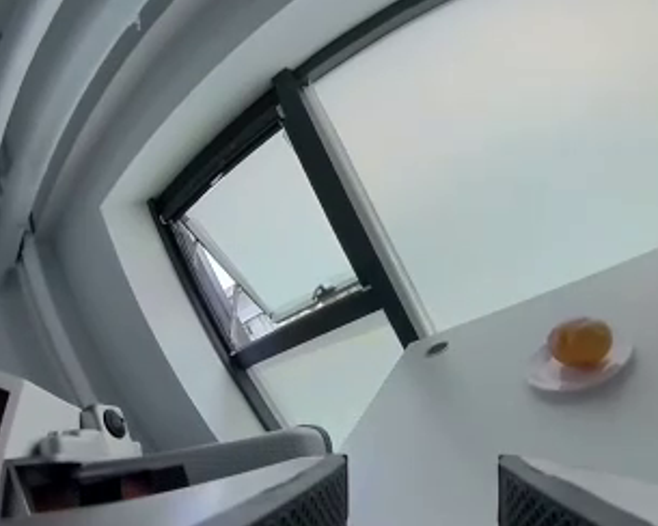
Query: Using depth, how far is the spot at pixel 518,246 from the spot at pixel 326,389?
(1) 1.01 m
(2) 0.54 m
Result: 1
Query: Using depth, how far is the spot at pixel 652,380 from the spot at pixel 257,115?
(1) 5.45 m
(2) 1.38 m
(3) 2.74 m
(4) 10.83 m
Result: 2
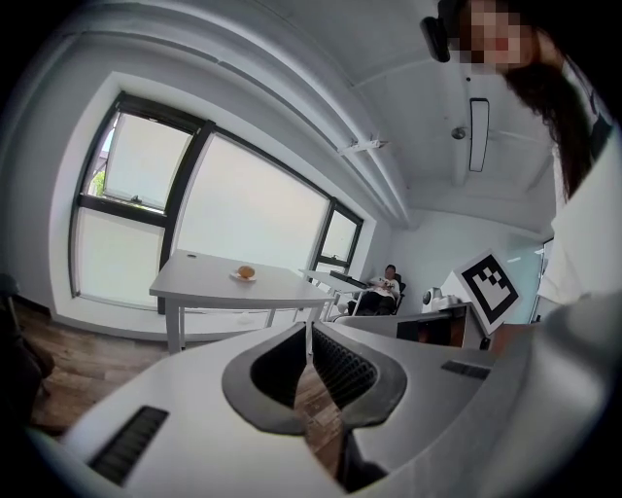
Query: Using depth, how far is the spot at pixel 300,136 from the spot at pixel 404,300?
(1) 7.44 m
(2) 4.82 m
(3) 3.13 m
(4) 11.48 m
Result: 3
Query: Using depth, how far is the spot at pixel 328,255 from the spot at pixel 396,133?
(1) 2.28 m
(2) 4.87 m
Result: 1
